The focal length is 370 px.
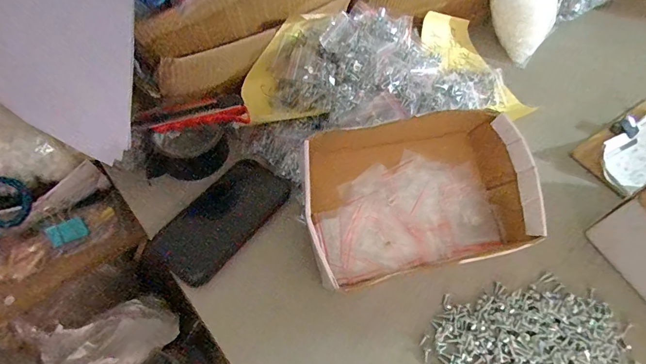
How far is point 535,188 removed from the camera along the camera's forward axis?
1.317 feet

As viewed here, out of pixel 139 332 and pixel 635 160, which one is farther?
pixel 139 332

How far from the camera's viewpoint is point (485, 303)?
39.9 cm

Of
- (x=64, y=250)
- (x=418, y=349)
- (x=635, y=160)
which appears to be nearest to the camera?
(x=418, y=349)

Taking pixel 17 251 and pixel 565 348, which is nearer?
pixel 565 348

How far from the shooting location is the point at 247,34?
0.454 meters

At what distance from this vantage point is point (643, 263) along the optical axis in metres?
0.414

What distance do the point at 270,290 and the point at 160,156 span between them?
8.89 inches

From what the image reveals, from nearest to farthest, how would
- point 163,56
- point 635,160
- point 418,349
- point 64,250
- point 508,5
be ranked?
point 418,349
point 163,56
point 64,250
point 635,160
point 508,5

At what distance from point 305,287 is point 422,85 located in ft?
1.017

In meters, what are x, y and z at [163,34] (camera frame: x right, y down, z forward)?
(-0.168, -0.156, 0.388)

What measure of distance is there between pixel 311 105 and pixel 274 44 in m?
0.096

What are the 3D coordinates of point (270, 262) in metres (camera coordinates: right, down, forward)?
(-0.058, 0.089, 0.406)

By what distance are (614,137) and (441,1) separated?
0.341 meters

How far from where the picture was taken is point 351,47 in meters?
0.479

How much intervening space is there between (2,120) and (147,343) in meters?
0.415

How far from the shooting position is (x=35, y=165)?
0.460 m

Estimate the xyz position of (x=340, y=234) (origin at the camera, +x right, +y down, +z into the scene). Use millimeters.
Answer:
(19, 59, 409)

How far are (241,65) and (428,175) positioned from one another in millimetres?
284

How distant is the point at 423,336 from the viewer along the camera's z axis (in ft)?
1.237

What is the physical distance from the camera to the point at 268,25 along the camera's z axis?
18.41 inches

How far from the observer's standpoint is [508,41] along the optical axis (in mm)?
648

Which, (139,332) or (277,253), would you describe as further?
(139,332)
